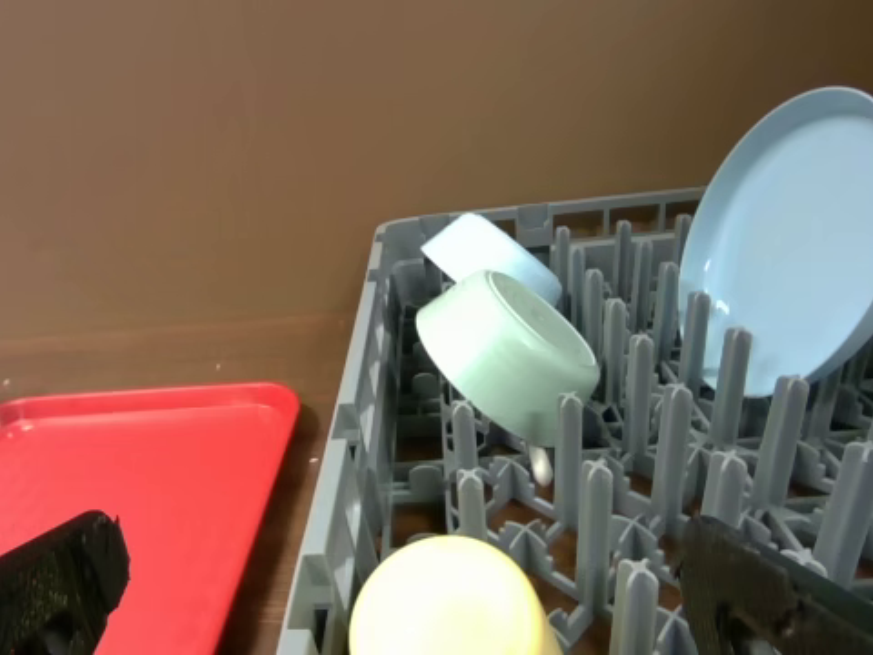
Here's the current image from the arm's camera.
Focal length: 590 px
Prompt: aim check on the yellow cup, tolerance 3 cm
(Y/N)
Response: N

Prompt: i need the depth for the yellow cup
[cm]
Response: 17.7 cm

